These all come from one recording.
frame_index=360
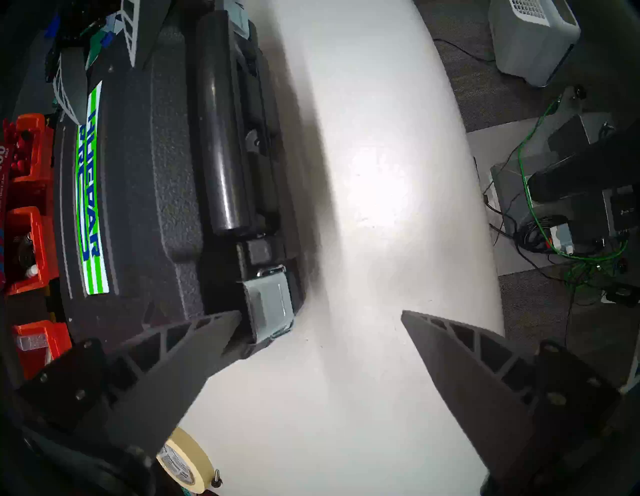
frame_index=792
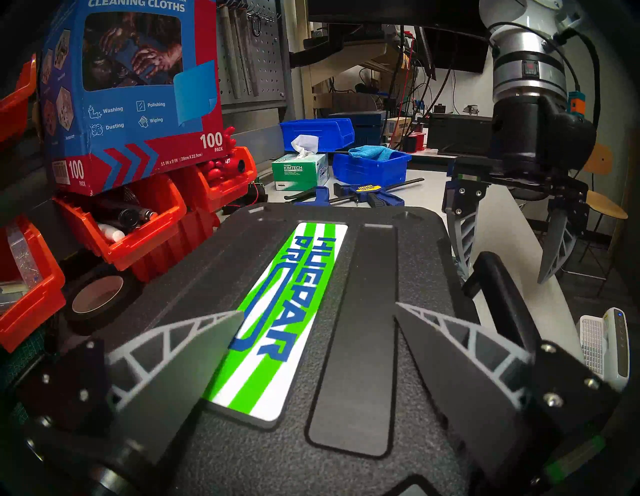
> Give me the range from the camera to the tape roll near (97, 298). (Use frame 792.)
Roughly 0.291 m
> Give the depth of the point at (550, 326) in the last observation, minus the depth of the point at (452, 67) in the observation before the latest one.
-0.653 m
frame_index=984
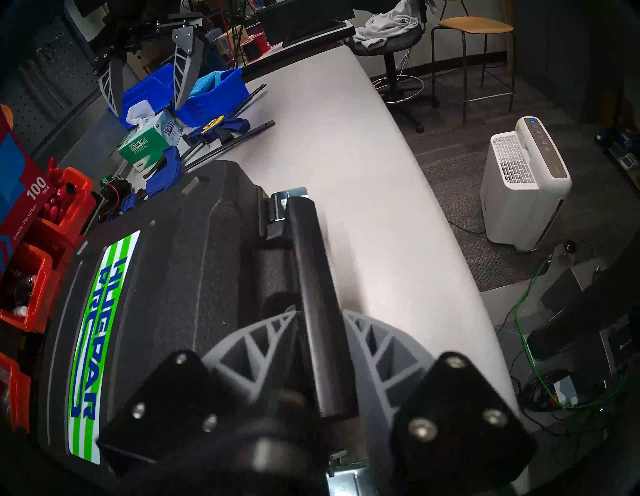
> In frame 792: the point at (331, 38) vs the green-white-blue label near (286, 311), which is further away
The point at (331, 38)
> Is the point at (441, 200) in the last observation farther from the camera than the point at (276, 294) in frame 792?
Yep
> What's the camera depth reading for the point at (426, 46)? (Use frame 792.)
Roughly 1.092 m
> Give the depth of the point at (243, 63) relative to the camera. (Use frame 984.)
Roughly 0.776 m
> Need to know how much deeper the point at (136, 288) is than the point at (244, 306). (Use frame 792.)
Roughly 0.181 m
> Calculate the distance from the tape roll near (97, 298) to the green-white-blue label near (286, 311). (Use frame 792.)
Roughly 0.342 m
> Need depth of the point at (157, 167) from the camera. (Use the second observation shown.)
Roughly 0.232 m
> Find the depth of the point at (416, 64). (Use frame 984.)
Roughly 2.025 m
